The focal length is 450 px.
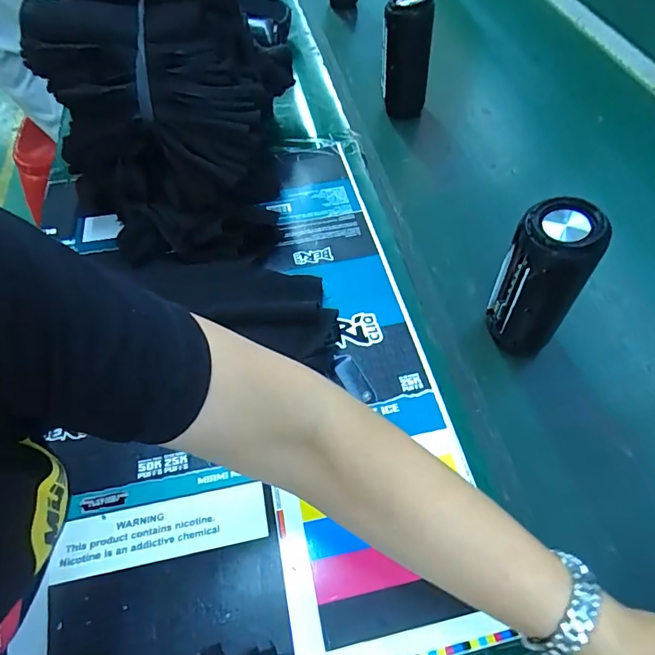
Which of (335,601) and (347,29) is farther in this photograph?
(347,29)

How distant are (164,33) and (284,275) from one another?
9.54 inches

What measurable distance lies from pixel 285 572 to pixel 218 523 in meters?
0.061

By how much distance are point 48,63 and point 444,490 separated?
0.468 metres

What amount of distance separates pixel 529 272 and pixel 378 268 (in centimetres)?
16.6

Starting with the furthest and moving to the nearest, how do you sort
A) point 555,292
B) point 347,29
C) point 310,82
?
point 347,29
point 310,82
point 555,292

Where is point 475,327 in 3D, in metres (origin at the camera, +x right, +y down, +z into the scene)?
(0.146, 0.000, 0.445)

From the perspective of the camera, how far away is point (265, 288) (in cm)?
43.7

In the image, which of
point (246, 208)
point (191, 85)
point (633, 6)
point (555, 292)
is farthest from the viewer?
point (633, 6)

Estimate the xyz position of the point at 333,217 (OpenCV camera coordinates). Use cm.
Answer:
(0.7, -12.7, 52.0)

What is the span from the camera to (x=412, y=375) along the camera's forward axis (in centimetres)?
40.6

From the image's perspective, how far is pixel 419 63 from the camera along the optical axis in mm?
586

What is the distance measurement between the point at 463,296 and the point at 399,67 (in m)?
0.337

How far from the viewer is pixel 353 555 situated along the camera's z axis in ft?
1.071

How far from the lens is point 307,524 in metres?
0.337

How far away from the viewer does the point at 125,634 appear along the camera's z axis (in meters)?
0.295

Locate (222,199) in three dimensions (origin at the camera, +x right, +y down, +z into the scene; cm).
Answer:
(-10.6, -12.9, 45.7)

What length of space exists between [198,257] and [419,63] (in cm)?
39.0

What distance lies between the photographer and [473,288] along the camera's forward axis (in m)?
0.474

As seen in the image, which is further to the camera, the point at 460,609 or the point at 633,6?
the point at 633,6

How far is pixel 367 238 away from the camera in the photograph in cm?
50.6

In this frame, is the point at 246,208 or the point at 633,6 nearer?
the point at 246,208

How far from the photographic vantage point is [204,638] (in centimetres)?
29.8
